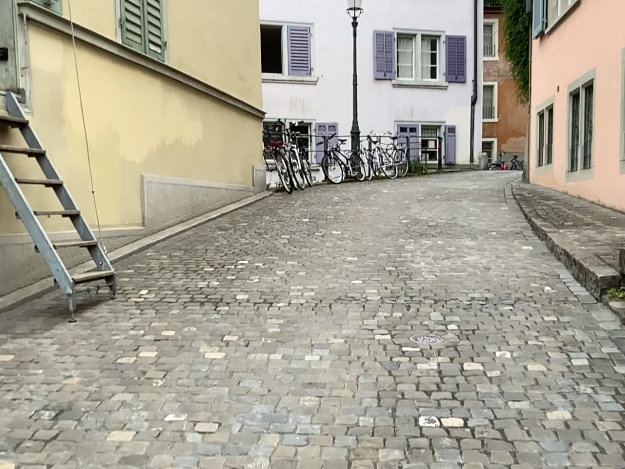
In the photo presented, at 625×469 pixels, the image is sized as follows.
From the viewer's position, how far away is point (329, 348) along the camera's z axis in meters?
4.28

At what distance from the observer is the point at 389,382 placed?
148 inches

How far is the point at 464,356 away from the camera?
412 cm

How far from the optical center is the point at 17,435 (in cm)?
319

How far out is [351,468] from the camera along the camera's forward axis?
2.89 metres

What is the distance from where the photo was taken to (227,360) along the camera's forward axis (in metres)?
4.11

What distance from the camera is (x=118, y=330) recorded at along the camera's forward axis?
4677 mm

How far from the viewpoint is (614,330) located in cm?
460
